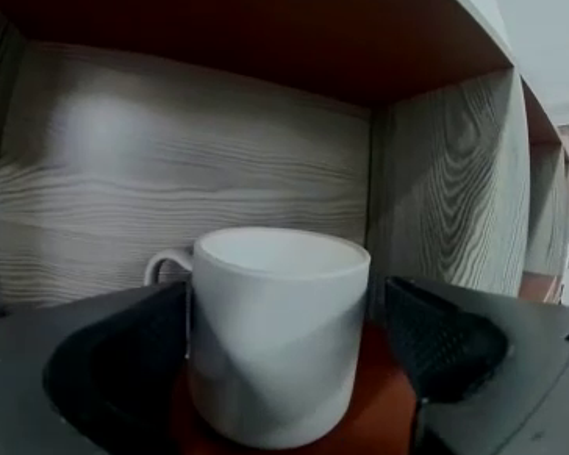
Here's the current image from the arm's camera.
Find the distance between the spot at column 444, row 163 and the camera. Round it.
6 in
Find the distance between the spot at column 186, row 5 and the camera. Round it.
3 in
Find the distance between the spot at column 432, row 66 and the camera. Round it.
4 in
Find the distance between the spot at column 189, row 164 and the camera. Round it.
6 in
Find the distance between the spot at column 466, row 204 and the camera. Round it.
5 in
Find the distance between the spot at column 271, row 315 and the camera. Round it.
3 in
